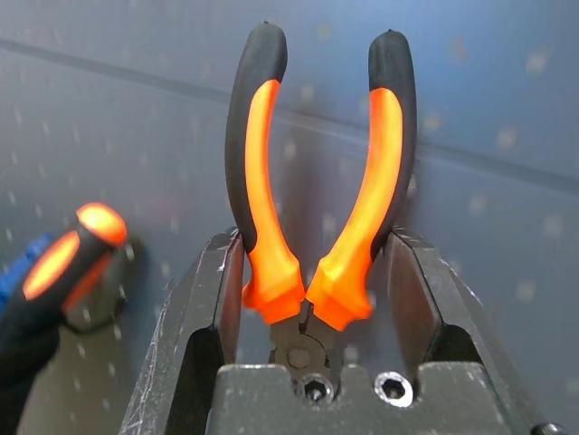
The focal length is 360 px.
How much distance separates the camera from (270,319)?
12.9 cm

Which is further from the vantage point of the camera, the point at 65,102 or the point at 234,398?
the point at 65,102

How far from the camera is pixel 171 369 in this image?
2.92 inches

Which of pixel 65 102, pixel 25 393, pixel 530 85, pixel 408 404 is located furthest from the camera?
pixel 65 102

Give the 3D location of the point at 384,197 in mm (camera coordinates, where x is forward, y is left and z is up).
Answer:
(120, -33, 6)

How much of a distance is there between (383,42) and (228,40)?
74 mm

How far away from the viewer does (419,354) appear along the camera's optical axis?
0.10 meters

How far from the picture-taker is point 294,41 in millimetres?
147

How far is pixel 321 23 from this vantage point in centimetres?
14.3

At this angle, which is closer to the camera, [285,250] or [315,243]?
[285,250]

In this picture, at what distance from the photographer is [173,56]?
171 mm

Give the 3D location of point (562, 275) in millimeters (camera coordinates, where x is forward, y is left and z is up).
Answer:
(120, -94, -20)

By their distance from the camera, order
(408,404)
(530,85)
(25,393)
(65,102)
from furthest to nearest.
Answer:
(65,102) > (25,393) > (530,85) > (408,404)

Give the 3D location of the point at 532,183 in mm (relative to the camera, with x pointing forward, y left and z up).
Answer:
(121, -84, 11)

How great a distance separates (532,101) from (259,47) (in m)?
0.09

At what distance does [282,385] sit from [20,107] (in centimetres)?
23.8

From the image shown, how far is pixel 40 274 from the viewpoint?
152mm

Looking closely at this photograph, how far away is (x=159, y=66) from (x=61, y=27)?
0.07m

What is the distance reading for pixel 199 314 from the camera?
0.09 metres

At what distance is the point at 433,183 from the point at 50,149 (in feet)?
0.68

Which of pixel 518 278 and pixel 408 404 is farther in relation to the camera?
pixel 518 278

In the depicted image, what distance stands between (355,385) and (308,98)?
11.4 cm

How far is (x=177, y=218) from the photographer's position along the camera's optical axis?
0.18m
